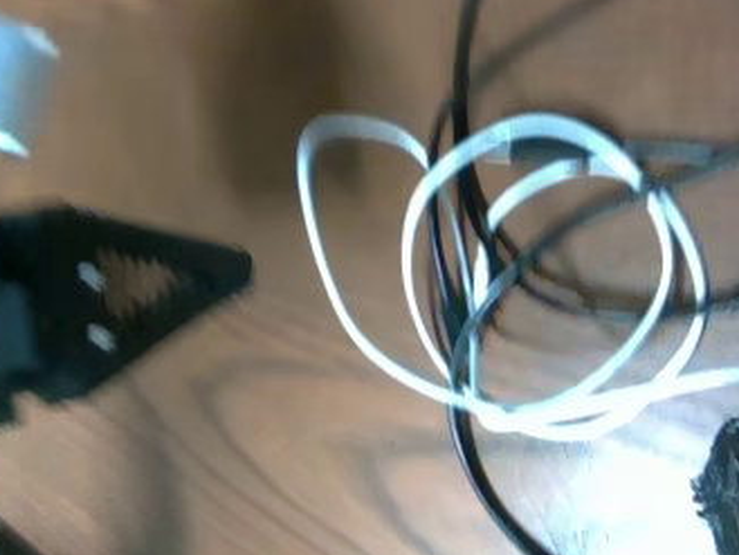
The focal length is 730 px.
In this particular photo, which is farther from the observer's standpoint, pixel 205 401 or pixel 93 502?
pixel 93 502

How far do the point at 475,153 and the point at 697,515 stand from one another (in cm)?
14.8

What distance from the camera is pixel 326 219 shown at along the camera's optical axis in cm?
34.0

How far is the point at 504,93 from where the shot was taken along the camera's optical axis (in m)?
0.282

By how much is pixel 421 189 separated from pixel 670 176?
0.319ft

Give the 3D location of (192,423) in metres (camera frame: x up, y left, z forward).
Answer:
(-0.081, 0.099, 0.403)

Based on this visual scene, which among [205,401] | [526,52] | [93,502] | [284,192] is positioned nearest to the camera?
[526,52]

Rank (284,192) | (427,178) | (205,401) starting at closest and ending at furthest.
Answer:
(427,178)
(284,192)
(205,401)

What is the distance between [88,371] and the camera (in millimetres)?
234

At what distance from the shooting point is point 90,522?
0.470m

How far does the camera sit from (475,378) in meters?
0.292

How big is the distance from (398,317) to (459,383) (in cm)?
3.9

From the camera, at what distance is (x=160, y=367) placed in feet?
1.379

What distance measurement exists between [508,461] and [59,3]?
16.86 inches

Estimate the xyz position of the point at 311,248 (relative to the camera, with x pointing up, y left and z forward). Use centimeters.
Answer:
(1.4, 2.8, 34.6)

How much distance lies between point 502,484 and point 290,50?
22.0 cm

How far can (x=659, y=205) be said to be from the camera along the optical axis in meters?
0.247

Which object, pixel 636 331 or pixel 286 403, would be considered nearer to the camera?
pixel 636 331

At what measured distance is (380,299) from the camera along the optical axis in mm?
321

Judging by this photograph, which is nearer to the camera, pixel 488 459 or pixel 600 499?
pixel 600 499

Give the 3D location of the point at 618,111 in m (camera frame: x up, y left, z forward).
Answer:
(0.058, -0.086, 0.256)

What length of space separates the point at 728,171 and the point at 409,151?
0.404 ft

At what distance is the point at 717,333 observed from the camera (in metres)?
0.239
